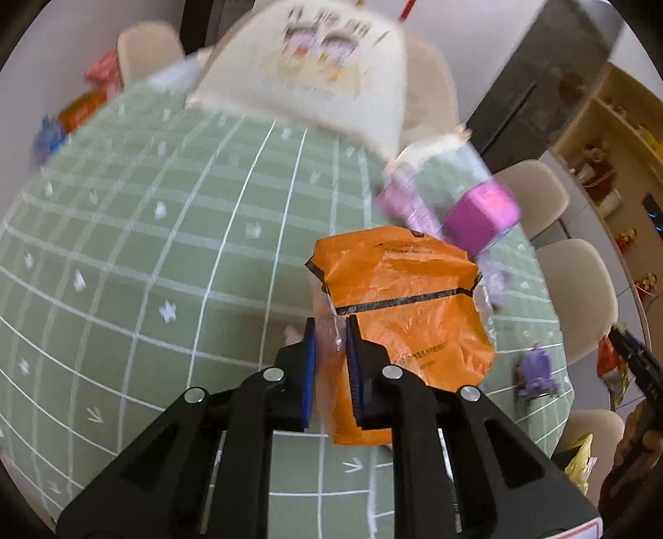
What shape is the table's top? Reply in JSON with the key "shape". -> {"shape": "rounded"}
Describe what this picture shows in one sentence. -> A black two-fingered gripper reaches over a table with a green checked cloth, where an orange plastic package, a white printed cloth bag and some small purple and pink items lie, with pale chairs around it.
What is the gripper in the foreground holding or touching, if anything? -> The orange plastic package
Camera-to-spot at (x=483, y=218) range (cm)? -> Looks like 27.0cm.
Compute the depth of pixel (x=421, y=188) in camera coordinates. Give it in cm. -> Roughly 36.0cm from the viewpoint.
